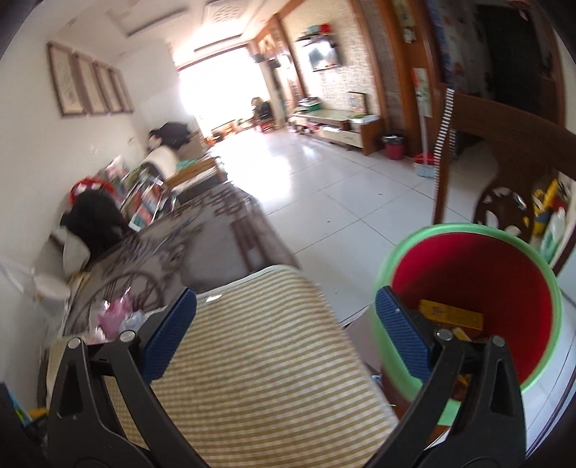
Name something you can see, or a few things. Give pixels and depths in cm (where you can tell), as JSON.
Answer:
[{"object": "yellow box", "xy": [452, 315], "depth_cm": 26.1}, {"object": "red bin", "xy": [504, 288]}]

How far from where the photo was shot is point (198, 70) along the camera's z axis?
3624 millimetres

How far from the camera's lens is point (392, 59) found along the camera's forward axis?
1.50 meters

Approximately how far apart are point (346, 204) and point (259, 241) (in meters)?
1.42

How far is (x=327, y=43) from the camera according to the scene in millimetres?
2114

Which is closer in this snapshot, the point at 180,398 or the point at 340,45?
the point at 180,398

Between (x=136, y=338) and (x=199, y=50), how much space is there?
5042mm

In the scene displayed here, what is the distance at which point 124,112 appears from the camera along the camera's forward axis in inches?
76.20

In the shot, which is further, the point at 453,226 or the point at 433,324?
the point at 453,226

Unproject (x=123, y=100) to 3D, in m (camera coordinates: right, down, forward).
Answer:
(-2.122, -1.640, 1.933)

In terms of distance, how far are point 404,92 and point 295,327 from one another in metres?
2.23

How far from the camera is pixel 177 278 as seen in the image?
394 millimetres

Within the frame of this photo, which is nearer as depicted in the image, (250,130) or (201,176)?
(201,176)

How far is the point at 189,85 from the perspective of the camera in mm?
3711

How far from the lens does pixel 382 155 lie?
2.19 metres

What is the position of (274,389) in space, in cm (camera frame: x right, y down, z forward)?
(-1.3, 17.5, 19.2)

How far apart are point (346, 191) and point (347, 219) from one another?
388mm

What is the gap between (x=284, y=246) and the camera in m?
0.40
